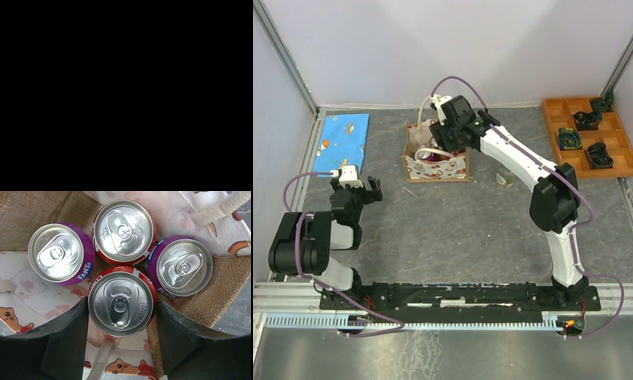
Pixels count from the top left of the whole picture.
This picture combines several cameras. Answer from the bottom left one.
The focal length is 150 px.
The distance between the lens and the surface at column 4, row 309 is 5.0 in.
The distance from the surface at column 91, row 325 to the red can near column 121, row 302 is 2.0 in.
Judging by eye, the red can near column 121, row 302 is 4.9 in from the camera.
Looking through the camera, the surface at column 198, row 246 is about 5.4 in away.
Measured from the camera, the closer of the surface at column 65, row 262 and the surface at column 60, row 307 is the surface at column 65, row 262.
The straight-line distance between the surface at column 4, row 309 and the surface at column 65, row 262 is 2.5 in.
